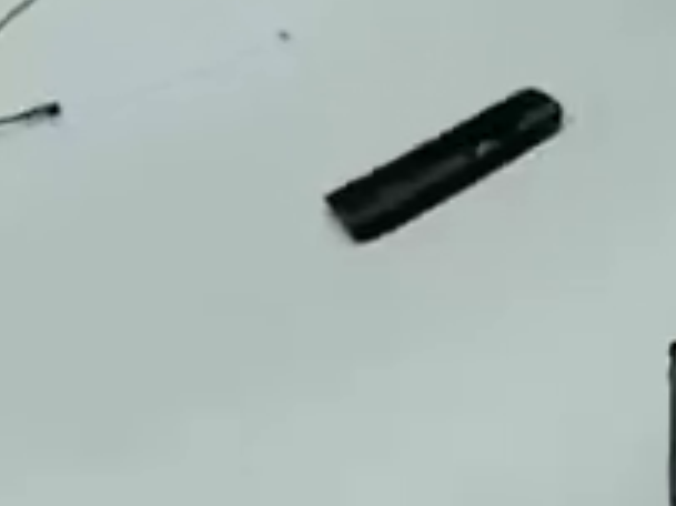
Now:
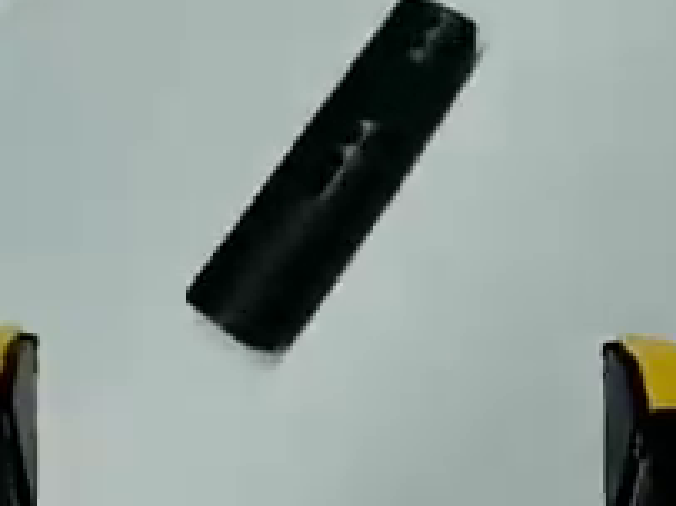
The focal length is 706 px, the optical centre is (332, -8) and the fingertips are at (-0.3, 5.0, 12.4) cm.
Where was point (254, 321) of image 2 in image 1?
[363, 217]
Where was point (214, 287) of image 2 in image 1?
[345, 198]
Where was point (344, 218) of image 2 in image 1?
[444, 185]
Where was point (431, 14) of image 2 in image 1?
[541, 100]
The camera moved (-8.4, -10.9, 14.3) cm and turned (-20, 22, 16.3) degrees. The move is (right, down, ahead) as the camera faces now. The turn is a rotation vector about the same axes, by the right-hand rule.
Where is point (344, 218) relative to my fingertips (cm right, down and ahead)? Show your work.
Same point in image 1: (444, 185)
Lens distortion: small
Corrected for the turn = (444, 185) rotated by (20, -22, -16.3) degrees = (185, -65)
Shift in y = -65 - 218 = -283 px
Pixels from centre = -65 - (-8) = -57 px
Depth = (focal length × move down - pixels from centre × move ahead) / shift = (706 × (-10.9) - (-57) × 14.3) / (-283) = (-7695.4 - (-815.1)) / (-283) = -6880.3 / (-283) = 24.3 cm
Right of the camera ≈ 0.4 cm
Down from the camera ≈ 8.0 cm
From the fingertips = (right, down, depth) - fingertips = (0.4, 8.0, 24.3) - (-0.3, 5.0, 12.4) = (0.7, 3.0, 11.9) cm
Would closing now pinch that exact spot? no
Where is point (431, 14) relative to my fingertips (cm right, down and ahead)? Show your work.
Same point in image 1: (541, 100)
Lens distortion: small
Corrected for the turn = (541, 100) rotated by (20, -22, -16.3) degrees = (252, -172)
Shift in y = -172 - 14 = -186 px
Pixels from centre = -172 - (-8) = -164 px
Depth = (focal length × move down - pixels from centre × move ahead) / shift = (706 × (-10.9) - (-164) × 14.3) / (-186) = (-7695.4 - (-2345.2)) / (-186) = -5350.2 / (-186) = 28.8 cm
Right of the camera = (x - centre x) × depth / focal length = (431 - 332) × 28.8 / 706 = 4.0 cm
Down from the camera = (y - centre y) × depth / focal length = (14 - (-8)) × 28.8 / 706 = 0.9 cm
From the fingertips = (right, down, depth) - fingertips = (4.0, 0.9, 28.8) - (-0.3, 5.0, 12.4) = (4.3, -4.1, 16.4) cm
Would closing now pinch that exact spot? no
